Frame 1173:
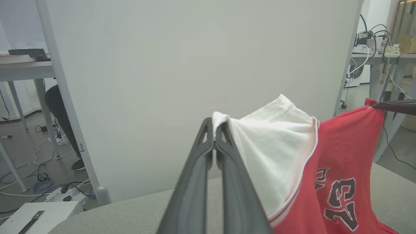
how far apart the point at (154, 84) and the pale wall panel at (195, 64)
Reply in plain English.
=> It's about 16.7 cm.
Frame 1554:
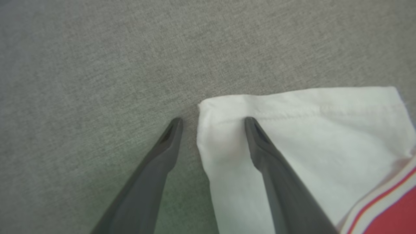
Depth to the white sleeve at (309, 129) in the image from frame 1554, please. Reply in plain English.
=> I'd say 9.4 cm.
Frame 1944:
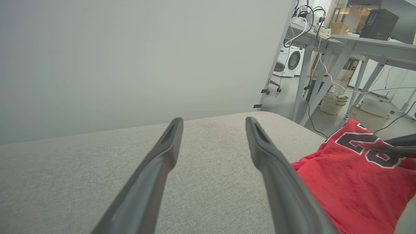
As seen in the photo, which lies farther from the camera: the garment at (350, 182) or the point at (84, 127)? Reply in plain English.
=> That's the point at (84, 127).
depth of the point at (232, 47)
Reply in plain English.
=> That's 67.3 cm.
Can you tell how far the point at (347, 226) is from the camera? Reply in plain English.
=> Roughly 22.0 cm.
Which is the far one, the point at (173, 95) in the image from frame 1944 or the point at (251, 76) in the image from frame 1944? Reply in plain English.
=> The point at (251, 76) in the image from frame 1944 is more distant.
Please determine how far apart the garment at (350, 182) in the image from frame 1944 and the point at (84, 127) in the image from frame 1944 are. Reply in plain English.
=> They're about 73.7 cm apart.
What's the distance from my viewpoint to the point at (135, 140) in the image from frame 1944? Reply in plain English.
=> The point at (135, 140) in the image from frame 1944 sits about 34.2 cm away.
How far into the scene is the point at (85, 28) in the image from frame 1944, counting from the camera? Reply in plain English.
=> It's 42.9 cm away.
